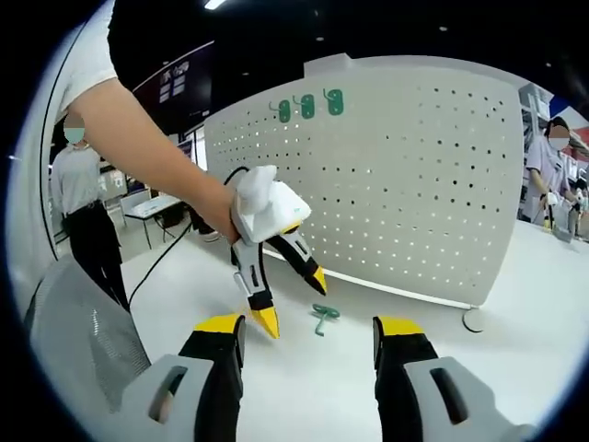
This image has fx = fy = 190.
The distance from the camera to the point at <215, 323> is 8.7 centimeters.
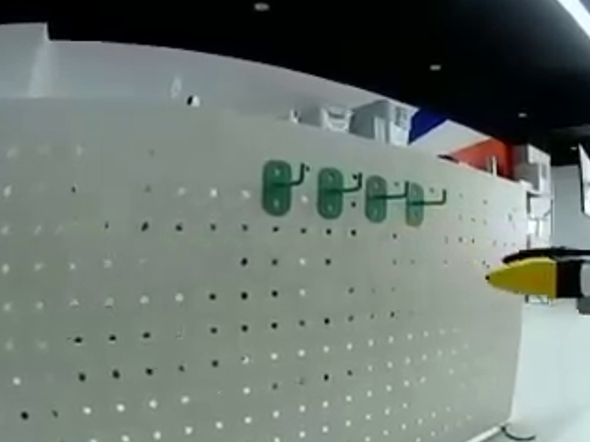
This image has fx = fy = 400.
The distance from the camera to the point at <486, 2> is 236.6 centimeters.
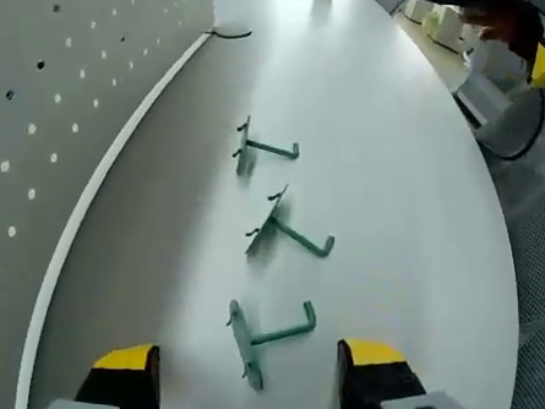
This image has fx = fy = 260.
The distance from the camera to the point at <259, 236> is 14.8 centimeters.
